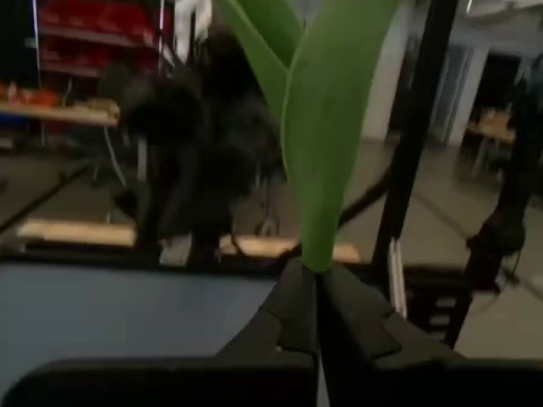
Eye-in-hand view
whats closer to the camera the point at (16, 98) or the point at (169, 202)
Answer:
the point at (169, 202)
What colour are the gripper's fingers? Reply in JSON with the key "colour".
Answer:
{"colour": "black"}
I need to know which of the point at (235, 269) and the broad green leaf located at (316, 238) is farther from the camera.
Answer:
the point at (235, 269)
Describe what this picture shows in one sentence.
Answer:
A black gripper holds a piece of green leafy plant upright, with a dim, blurry indoor workspace behind it.
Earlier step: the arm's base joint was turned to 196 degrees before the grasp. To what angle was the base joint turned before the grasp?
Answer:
It was turned to 196 degrees.
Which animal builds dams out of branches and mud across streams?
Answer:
The beaver
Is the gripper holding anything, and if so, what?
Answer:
Yes, it is holding the base of a green leafy plant piece.
